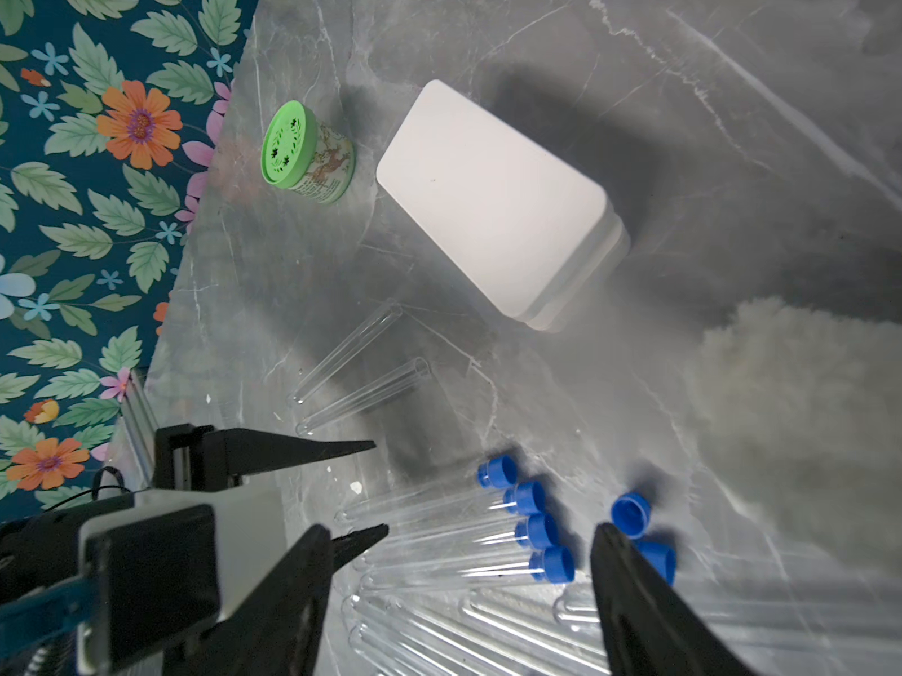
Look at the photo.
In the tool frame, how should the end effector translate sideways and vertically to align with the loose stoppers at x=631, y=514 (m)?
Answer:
0.082 m right, 0.060 m down
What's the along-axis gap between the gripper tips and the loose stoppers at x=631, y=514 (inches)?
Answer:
2.3 in
